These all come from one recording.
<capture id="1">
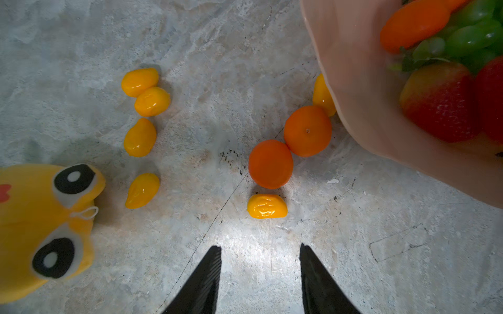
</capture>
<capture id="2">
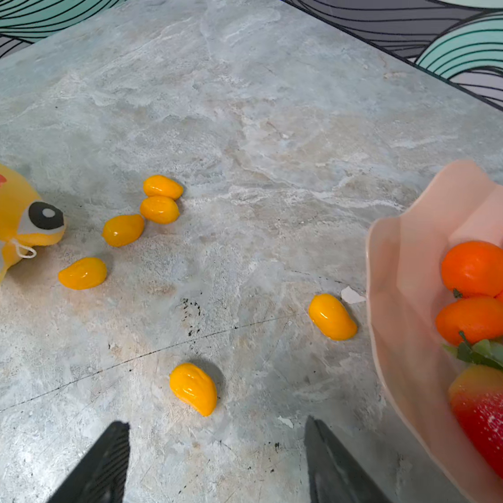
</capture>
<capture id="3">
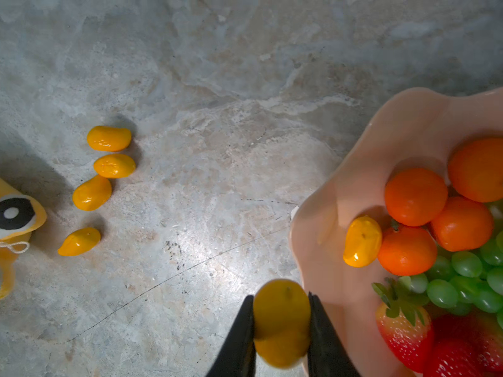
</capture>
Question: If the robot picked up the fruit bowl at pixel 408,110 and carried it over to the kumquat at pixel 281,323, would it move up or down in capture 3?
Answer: down

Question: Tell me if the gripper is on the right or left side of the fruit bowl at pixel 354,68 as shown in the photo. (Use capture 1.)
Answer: left

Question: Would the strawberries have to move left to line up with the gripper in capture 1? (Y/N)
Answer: Y

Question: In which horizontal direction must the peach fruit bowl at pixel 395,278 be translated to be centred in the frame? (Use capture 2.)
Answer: left

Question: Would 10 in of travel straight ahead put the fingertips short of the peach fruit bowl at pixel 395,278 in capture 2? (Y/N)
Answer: N

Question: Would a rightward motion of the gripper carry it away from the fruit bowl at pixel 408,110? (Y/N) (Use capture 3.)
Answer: N

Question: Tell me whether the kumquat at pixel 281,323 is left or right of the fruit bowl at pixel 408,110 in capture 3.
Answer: left

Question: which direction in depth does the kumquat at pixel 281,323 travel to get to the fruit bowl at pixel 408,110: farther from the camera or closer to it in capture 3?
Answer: farther

